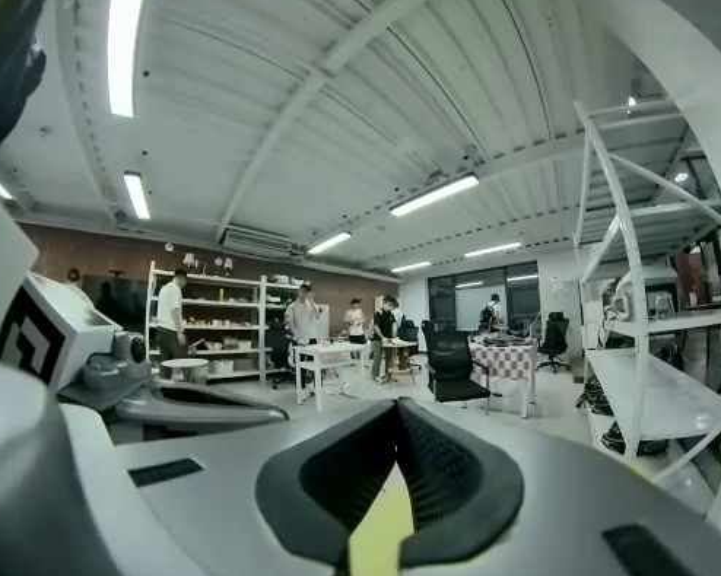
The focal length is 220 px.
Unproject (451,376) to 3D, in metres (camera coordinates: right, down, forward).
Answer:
(0.904, 0.914, 2.012)

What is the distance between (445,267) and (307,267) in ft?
10.848

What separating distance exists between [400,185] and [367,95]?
1404 millimetres

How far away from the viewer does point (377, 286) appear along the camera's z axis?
6.258 meters

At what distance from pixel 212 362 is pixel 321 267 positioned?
121.40 inches

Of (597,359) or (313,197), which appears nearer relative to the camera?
(597,359)

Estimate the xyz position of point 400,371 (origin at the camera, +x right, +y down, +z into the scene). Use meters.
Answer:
(0.643, 1.394, 3.494)

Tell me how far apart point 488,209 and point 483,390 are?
2.924 metres

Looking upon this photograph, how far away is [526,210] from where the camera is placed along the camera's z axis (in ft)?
9.889

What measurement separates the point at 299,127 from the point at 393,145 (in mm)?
961

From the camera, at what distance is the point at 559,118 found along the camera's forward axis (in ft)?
4.100

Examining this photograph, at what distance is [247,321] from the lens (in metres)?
4.279

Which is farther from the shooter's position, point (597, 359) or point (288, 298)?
point (288, 298)

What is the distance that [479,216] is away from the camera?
345.3 centimetres

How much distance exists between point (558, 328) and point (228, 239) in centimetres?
633.7

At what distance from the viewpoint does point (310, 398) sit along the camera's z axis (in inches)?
117.56

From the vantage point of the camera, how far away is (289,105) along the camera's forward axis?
1431 mm

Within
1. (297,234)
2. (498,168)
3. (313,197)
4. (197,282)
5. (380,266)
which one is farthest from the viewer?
(380,266)

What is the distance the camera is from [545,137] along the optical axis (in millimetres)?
1533

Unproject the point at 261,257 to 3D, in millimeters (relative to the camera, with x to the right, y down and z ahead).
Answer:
(-2181, -668, 4772)

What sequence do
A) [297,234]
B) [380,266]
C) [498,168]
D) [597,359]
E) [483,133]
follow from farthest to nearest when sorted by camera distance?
[380,266], [297,234], [498,168], [483,133], [597,359]

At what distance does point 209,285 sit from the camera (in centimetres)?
389.2
